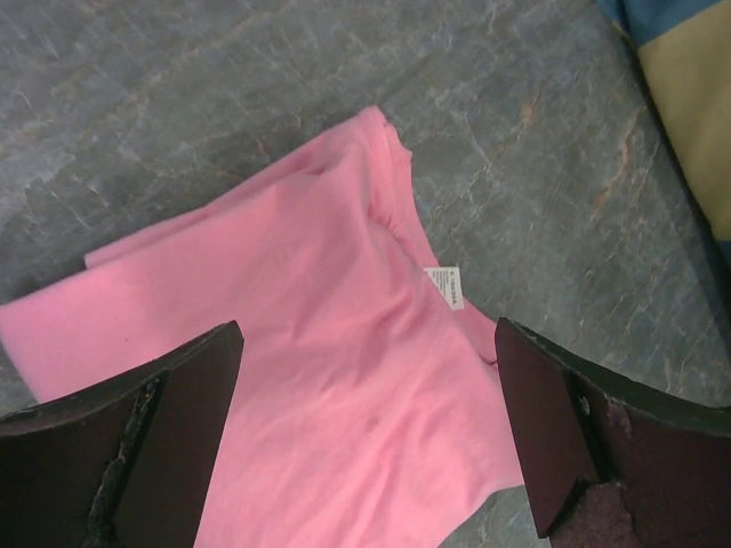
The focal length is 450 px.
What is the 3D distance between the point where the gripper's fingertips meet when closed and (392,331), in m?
0.10

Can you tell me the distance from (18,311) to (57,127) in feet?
0.34

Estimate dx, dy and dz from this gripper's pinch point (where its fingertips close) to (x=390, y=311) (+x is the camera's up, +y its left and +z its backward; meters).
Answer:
(-0.001, -0.012, -0.095)

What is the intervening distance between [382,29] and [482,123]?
0.10 meters

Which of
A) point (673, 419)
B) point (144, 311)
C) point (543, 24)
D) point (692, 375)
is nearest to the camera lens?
point (673, 419)

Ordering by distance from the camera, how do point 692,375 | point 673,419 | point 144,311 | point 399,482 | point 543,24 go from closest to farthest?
point 673,419 → point 144,311 → point 399,482 → point 543,24 → point 692,375

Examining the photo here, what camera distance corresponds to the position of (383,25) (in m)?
0.32

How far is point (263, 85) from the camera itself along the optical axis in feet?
0.92

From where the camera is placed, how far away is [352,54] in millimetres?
308

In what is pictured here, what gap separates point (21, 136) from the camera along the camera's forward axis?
230 mm

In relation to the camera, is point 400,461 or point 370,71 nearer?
point 400,461

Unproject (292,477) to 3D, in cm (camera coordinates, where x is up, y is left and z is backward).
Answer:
(-10.2, 4.0, -22.5)

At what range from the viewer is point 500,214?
1.127 feet

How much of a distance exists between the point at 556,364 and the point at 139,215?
232 millimetres

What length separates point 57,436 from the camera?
64 mm

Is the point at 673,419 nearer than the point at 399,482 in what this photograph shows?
Yes

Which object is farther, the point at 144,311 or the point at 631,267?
the point at 631,267

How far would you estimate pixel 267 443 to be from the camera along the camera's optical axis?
0.22m

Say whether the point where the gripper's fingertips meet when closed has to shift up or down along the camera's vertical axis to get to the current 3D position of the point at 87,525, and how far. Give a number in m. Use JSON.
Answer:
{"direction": "down", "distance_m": 0.022}

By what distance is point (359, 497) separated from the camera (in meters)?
0.24

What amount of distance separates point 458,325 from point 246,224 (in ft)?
0.42

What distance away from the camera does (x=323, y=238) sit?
9.49 inches

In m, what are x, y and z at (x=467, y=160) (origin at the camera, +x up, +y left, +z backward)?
(0.087, -0.072, -0.336)

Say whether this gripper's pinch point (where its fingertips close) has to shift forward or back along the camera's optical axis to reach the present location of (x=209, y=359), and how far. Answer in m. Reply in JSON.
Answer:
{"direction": "back", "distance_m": 0.028}

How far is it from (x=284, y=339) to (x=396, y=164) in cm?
14.1

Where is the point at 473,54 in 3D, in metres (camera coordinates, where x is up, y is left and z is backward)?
(0.174, -0.080, -0.348)

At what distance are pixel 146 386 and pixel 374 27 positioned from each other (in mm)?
305
